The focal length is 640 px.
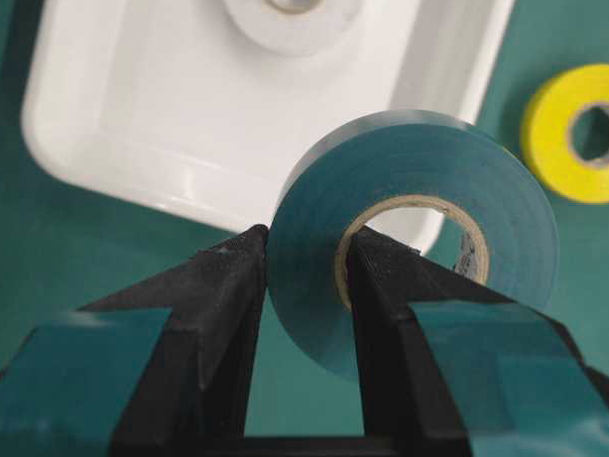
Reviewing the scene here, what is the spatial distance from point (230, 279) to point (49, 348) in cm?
3.8

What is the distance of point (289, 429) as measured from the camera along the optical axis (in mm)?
396

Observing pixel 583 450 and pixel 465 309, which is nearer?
pixel 583 450

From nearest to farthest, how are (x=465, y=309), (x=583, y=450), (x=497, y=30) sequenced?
(x=583, y=450)
(x=465, y=309)
(x=497, y=30)

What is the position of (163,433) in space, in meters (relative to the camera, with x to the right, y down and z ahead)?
(-0.016, 0.023, 0.073)

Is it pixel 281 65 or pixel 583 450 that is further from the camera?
pixel 281 65

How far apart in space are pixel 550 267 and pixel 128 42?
28.5 cm

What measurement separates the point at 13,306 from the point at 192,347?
33.7cm

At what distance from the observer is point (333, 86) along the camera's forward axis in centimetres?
36.1

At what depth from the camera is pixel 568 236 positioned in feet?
1.234

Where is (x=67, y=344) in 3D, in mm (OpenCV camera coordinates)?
(-34, 17, 91)

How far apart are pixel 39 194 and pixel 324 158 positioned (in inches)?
10.93

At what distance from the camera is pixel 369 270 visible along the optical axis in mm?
124

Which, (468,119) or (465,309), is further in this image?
(468,119)

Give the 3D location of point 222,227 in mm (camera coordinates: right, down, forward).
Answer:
(-43, -1, 333)

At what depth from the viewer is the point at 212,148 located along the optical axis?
1.206ft

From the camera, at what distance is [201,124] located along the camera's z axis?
0.366 meters

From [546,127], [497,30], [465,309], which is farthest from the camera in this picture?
[546,127]

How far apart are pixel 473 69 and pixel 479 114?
0.046m

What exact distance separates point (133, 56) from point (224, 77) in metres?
0.052

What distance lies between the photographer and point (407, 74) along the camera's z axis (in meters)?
0.360

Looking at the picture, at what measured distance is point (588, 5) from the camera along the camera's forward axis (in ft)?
1.151

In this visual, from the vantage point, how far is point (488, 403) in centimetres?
7.5
